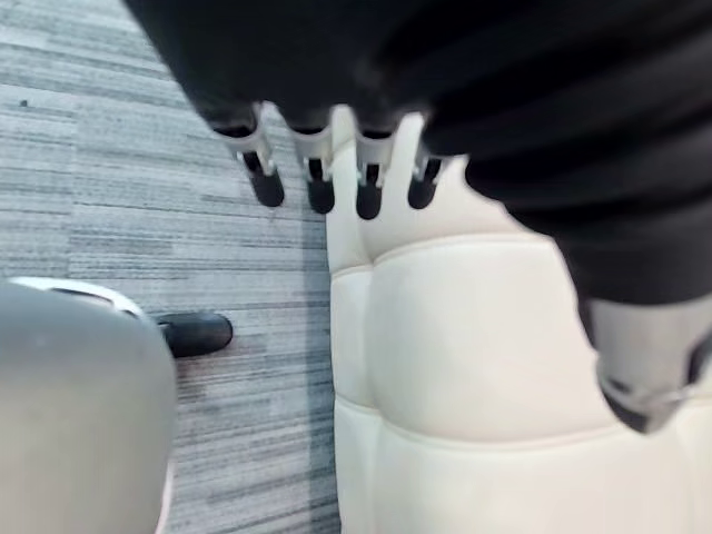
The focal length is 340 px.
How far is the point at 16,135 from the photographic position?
18.18 inches

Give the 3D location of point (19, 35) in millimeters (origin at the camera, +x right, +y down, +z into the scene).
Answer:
(-515, -363, 480)

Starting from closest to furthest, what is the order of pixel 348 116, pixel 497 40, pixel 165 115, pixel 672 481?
pixel 497 40 < pixel 672 481 < pixel 348 116 < pixel 165 115

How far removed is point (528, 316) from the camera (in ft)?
0.92

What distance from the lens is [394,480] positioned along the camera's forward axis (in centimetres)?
32.7

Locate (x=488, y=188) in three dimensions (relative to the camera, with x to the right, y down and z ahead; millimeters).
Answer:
(38, -27, 101)

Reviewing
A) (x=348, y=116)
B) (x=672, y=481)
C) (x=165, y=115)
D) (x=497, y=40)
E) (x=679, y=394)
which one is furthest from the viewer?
(x=165, y=115)

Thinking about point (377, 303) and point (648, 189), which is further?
point (377, 303)

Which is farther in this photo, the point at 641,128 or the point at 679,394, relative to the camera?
the point at 679,394

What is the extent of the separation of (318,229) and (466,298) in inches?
15.23

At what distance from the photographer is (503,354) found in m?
0.28

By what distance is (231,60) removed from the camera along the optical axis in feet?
0.23

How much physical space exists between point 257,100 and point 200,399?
0.51 meters

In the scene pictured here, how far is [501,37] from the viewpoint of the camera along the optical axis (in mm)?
63

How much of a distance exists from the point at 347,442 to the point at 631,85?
0.47 metres

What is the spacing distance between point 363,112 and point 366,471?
0.40 m

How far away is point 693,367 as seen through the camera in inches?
4.42

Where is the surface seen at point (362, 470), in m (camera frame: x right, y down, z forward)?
(-0.002, 0.231, 0.400)

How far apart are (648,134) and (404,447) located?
31.0 centimetres

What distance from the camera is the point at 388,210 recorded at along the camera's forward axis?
34.4 cm

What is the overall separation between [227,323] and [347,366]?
8.48 inches

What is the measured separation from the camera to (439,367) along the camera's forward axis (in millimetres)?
288
